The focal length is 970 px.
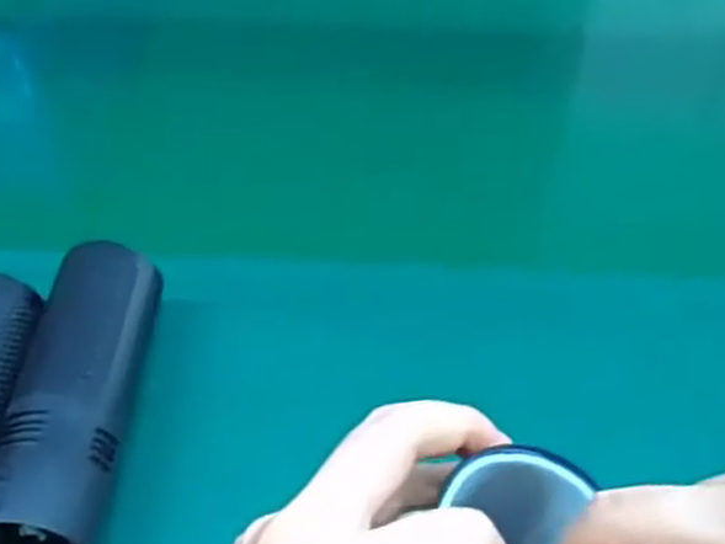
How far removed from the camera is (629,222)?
2.41 metres

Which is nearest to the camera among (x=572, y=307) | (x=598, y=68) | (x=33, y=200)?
(x=572, y=307)

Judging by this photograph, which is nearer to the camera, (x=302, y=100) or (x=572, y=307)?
(x=572, y=307)

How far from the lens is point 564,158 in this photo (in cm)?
238.0

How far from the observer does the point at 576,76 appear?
231.7 centimetres

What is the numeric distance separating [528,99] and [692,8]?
413 mm

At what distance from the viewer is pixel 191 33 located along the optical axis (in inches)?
84.57

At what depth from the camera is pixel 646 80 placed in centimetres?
229.9

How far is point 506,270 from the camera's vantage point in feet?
7.96

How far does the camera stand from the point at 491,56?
2.34m

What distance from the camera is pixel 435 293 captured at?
2.23m

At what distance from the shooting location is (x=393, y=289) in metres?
2.21

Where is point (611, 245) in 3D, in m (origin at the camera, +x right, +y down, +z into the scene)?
(0.617, -0.065, 2.419)

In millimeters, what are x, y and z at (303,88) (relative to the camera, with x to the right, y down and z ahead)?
(-134, -417, 2206)

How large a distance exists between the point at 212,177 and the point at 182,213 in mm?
101

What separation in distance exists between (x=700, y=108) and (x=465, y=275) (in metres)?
0.67

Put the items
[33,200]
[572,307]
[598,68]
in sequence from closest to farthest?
[572,307] < [33,200] < [598,68]

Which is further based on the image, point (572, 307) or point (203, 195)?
point (203, 195)

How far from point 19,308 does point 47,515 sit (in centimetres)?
12.2

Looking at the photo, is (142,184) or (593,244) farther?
(593,244)

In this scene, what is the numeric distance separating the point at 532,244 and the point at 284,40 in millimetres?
781

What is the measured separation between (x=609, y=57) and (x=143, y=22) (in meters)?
1.07

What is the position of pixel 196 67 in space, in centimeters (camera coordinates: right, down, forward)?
(-37.1, -45.7, 217.0)
